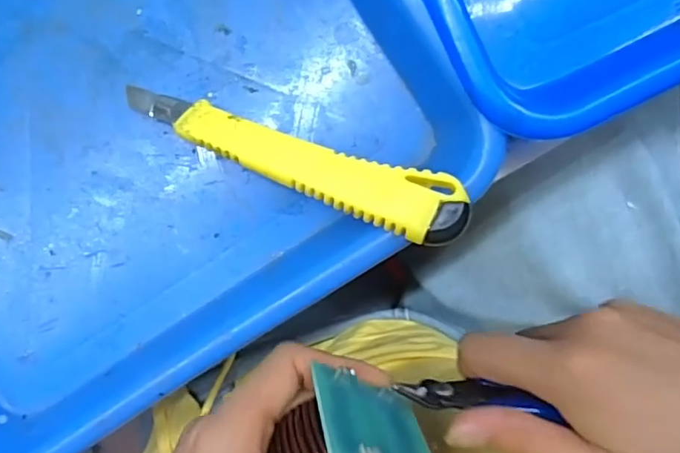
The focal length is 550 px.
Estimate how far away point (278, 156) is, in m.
0.198
